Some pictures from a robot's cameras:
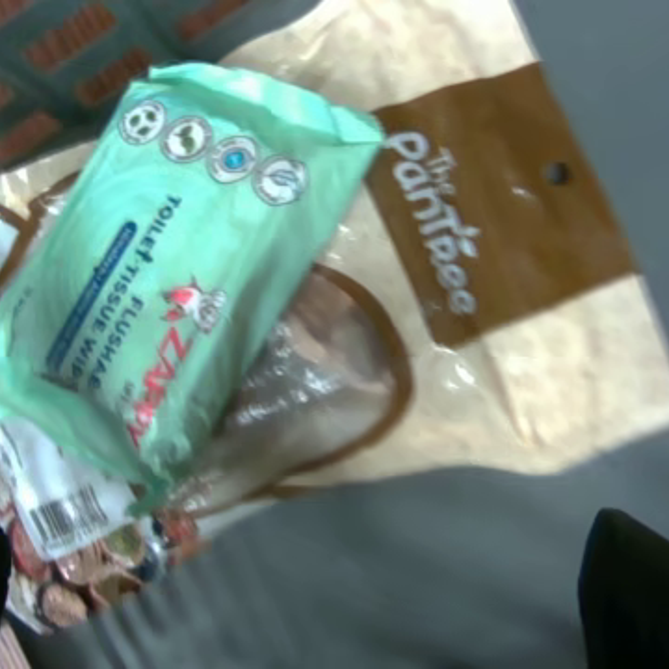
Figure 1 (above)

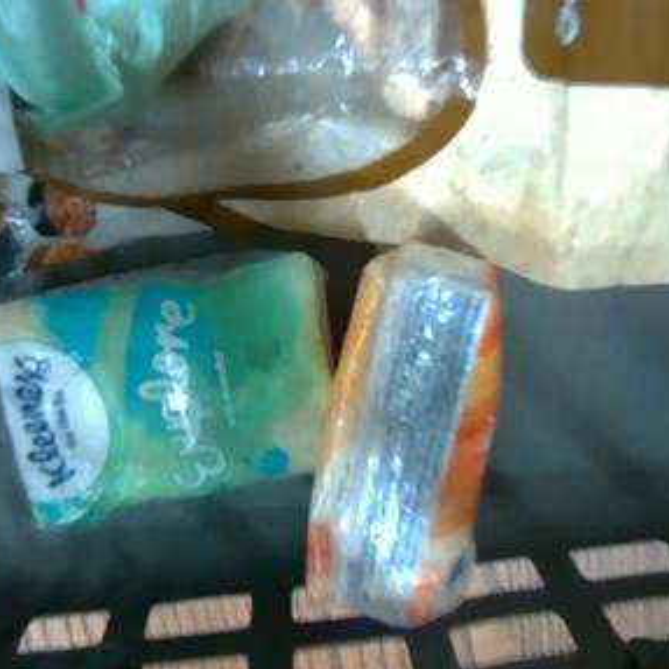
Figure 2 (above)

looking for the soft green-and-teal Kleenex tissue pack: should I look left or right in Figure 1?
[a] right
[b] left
[b]

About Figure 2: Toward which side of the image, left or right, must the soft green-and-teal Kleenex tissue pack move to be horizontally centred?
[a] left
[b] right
[b]

